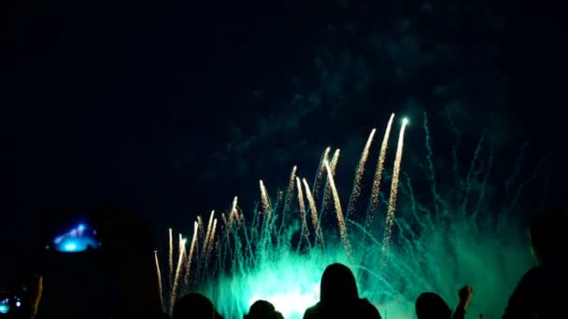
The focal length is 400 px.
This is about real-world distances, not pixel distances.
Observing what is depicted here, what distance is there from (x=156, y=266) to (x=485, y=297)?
216 feet

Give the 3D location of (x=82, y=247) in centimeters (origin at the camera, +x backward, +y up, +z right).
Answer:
(-603, -133, -304)

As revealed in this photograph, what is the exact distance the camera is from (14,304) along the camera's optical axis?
4828mm

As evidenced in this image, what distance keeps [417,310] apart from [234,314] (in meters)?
70.6

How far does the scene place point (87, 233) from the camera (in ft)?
18.4

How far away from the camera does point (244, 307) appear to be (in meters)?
62.9

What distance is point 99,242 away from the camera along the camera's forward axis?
4.09m

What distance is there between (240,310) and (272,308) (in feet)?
214

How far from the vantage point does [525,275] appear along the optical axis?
2.81 metres

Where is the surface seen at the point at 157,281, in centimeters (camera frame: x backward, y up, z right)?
(-422, -129, -134)

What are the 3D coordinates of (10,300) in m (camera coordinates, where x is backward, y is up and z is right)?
(-5.65, -2.01, -3.87)

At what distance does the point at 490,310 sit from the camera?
5928 cm

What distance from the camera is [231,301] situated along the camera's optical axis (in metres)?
69.7

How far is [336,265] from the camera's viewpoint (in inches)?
126

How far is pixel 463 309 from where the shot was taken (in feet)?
12.4

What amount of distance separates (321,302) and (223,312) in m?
72.5

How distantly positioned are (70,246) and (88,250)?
1262mm
